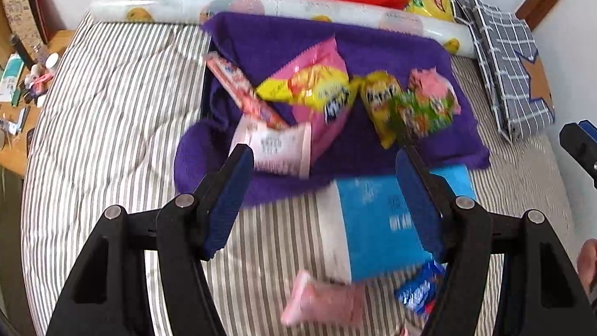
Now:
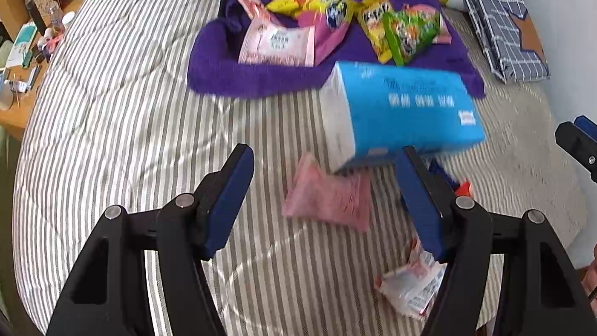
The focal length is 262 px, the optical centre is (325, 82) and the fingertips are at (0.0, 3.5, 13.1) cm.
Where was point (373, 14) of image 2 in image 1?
[378, 95]
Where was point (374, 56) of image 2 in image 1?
[377, 141]
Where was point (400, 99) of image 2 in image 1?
[401, 220]
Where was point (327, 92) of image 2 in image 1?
[325, 207]
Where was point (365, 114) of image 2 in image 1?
[364, 241]
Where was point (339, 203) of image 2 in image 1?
[335, 312]
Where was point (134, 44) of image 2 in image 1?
[115, 129]
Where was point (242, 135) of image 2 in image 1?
[237, 243]
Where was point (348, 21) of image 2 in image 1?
[349, 106]
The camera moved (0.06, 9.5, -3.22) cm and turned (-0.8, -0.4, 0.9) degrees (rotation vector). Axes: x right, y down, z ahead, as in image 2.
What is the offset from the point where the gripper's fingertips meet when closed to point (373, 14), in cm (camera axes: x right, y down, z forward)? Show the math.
In image 1: (378, 95)
Lens distortion: small
With the camera's turn undone = (378, 95) rotated by (0.8, 0.4, -0.9) degrees = (380, 91)
Disparity in y = 91 - 14 = 77 px
Pixels from centre = 91 - 82 = 9 px
Depth = (focal length * move down - pixels from centre * move ahead) / disparity = (262 * 9.5 - 9 * (-3.22)) / 77 = (2489 - (-28.98)) / 77 = 2517.98 / 77 = 32.7 cm
Right of the camera: about 6.1 cm
Down from the camera: about -8.8 cm
From the fingertips = (right, down, depth) - fingertips = (6.1, -8.8, 32.7) - (0.0, 3.5, 13.1) = (6.1, -12.3, 19.6) cm
Between the fingers? no
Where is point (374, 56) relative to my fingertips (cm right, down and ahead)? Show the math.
In image 1: (377, 141)
Lens distortion: small
With the camera's turn undone = (377, 141) rotated by (0.8, 0.4, -0.9) degrees = (380, 136)
Disparity in y = 136 - 56 = 80 px
Pixels from centre = 136 - 82 = 54 px
Depth = (focal length * move down - pixels from centre * move ahead) / disparity = (262 * 9.5 - 54 * (-3.22)) / 80 = (2489 - (-173.88)) / 80 = 2662.88 / 80 = 33.3 cm
Right of the camera = (x - centre x) * depth / focal length = (374 - 325) * 33.3 / 262 = 6.2 cm
Down from the camera = (y - centre y) * depth / focal length = (56 - 82) * 33.3 / 262 = -3.3 cm
From the fingertips = (right, down, depth) - fingertips = (6.2, -3.3, 33.3) - (0.0, 3.5, 13.1) = (6.2, -6.8, 20.2) cm
Between the fingers? no
